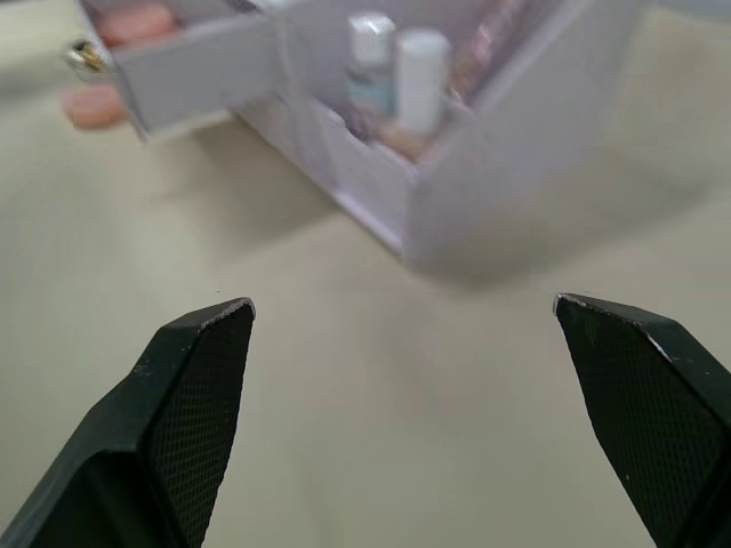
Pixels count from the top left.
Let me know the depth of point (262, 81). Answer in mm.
Maybe 278 mm.
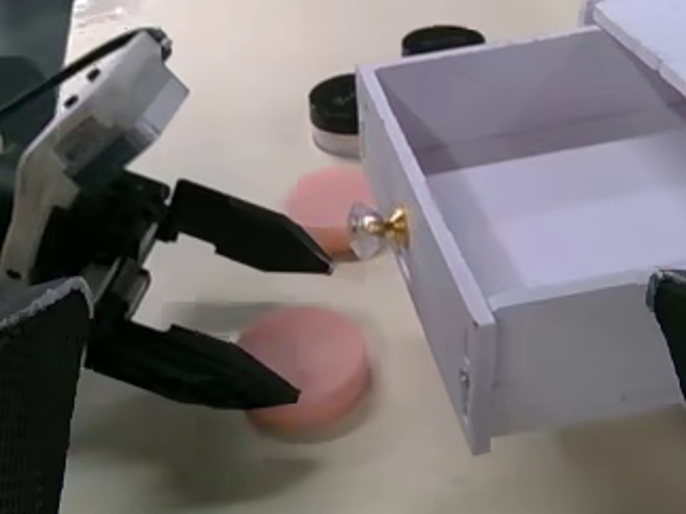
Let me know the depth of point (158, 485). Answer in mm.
Maybe 298 mm.
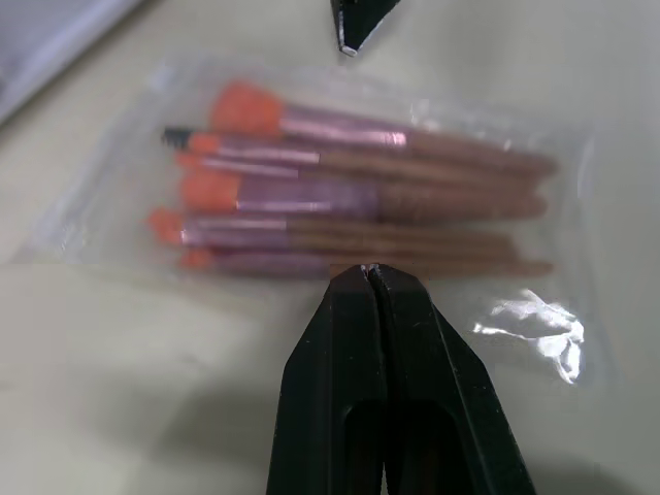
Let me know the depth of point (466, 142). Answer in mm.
Maybe 126 mm.
